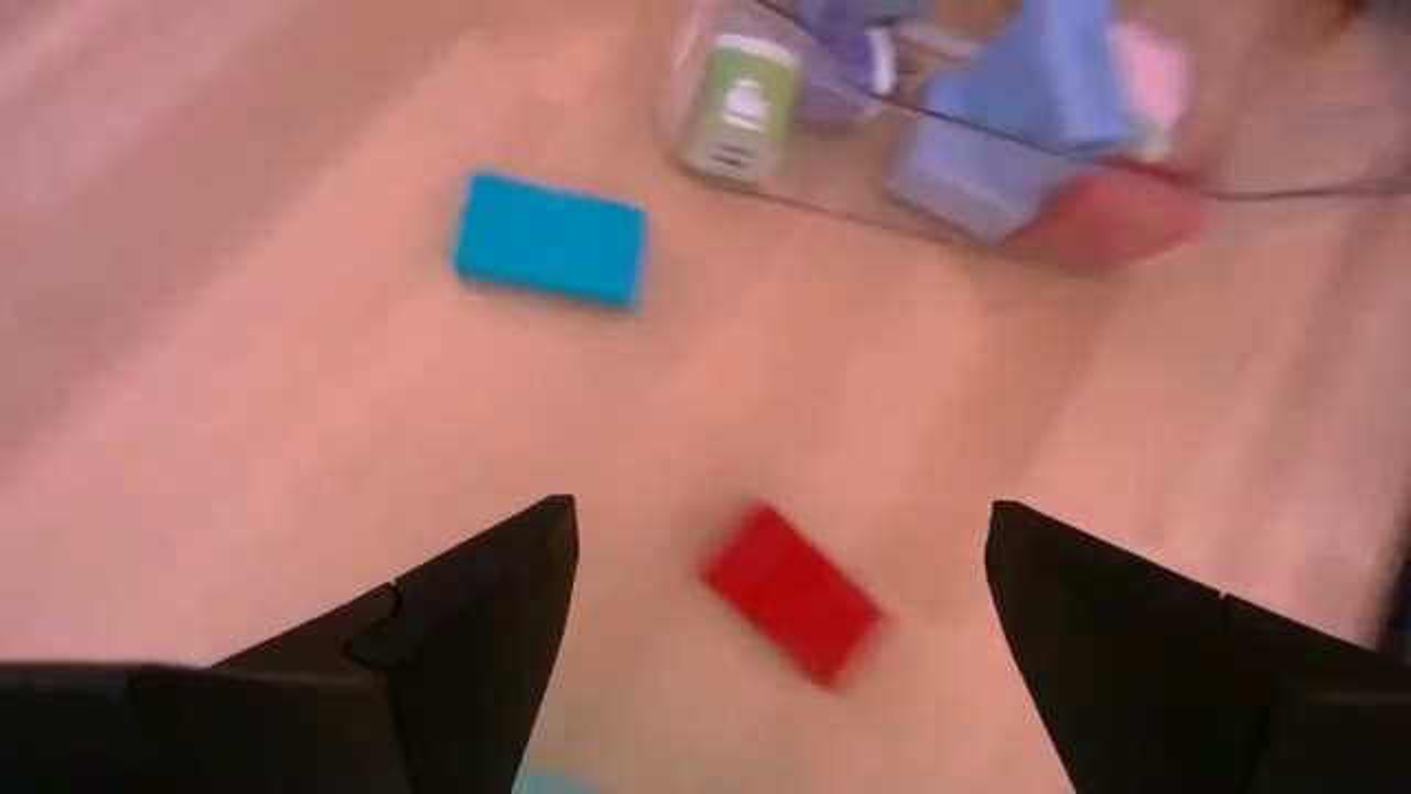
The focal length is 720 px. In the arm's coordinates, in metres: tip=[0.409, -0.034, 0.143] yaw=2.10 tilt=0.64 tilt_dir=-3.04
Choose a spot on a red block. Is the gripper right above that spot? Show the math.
Red block: at (772, 574)
Spot straight below the gripper: (618, 550)
Error right in the picture ≈ 0.051 m
Error up in the picture ≈ -0.008 m
Picture right, in the arm's axes = (cos(yaw), sin(yaw)) = (cos(2.10), sin(2.10)) = (-0.505, 0.863)
Picture up, in the arm's axes = (-sin(yaw), cos(yaw)) = (-0.863, -0.505)
Move = error right × picture right + error up × picture up = 0.051 × (-0.505, 0.863) + (-0.008) × (-0.863, -0.505) = (-0.019, 0.048) m
Target = tip + move = (0.409, -0.034) + (-0.019, 0.048) = (0.390, 0.014) m
Length of the move = √((-0.019)² + 0.048²) = 0.052 m
Lined up (within 0.02 m)? 0.052 ≥ 0.02, so no
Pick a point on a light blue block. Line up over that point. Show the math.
Light blue block: at (552, 241)
Spot straight below the gripper: (618, 550)
Error right in the picture ≈ -0.029 m
Error up in the picture ≈ 0.106 m
Picture right, in the arm's axes = (cos(yaw), sin(yaw)) = (cos(2.10), sin(2.10)) = (-0.505, 0.863)
Picture up, in the arm's axes = (-sin(yaw), cos(yaw)) = (-0.863, -0.505)
Move = error right × picture right + error up × picture up = -0.029 × (-0.505, 0.863) + 0.106 × (-0.863, -0.505) = (-0.077, -0.079) m
Target = tip + move = (0.409, -0.034) + (-0.077, -0.079) = (0.332, -0.113) m
Length of the move = √((-0.077)² + (-0.079)²) = 0.110 m
Lined up already (within 0.02 m)? 0.110 ≥ 0.02, so no
